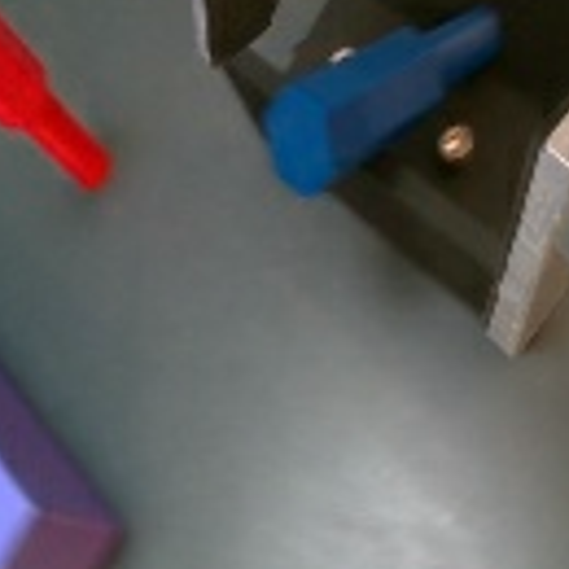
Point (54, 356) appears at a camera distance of 0.281m.
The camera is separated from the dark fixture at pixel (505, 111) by 0.238m.
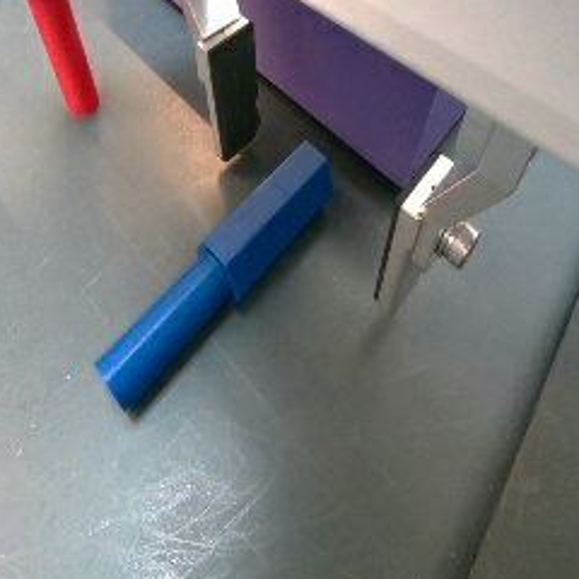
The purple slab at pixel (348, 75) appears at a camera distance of 0.156m.
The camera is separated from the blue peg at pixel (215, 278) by 0.128m.
